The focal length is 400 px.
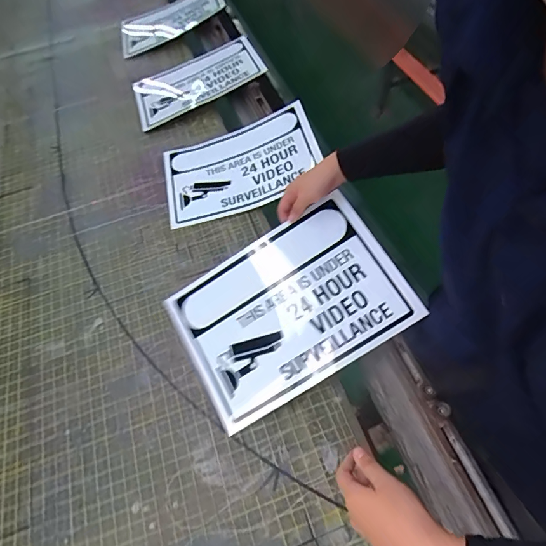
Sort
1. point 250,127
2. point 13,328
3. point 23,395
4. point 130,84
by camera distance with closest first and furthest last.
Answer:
point 23,395 → point 13,328 → point 250,127 → point 130,84

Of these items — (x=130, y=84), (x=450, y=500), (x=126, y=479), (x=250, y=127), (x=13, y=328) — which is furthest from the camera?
(x=130, y=84)

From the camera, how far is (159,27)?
45.90 inches

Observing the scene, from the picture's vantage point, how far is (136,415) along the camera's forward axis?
2.090ft

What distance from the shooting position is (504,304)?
0.859 feet

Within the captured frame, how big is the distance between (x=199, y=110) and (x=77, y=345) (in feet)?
2.117

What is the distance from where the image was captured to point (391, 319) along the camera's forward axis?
0.605 meters

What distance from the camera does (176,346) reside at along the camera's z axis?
0.699m

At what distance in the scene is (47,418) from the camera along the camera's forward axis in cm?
64.9

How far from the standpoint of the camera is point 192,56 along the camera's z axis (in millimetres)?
1149

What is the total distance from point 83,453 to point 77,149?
0.726 meters

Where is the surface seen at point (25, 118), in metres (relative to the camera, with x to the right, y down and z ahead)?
(-0.658, -0.412, 1.056)

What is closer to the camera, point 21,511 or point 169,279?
point 21,511

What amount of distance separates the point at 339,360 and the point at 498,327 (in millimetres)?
347

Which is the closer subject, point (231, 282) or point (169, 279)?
point (231, 282)

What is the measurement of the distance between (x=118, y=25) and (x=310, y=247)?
1.029 meters

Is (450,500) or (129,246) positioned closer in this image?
(450,500)

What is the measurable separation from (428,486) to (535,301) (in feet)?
1.401

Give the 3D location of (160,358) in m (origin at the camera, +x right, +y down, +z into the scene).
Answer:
(-0.197, 0.149, 0.695)

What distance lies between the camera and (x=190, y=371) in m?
0.670

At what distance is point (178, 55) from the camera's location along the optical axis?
114.3 cm

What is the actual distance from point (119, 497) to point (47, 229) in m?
0.588

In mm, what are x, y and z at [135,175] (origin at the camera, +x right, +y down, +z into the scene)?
(-324, -229, 934)
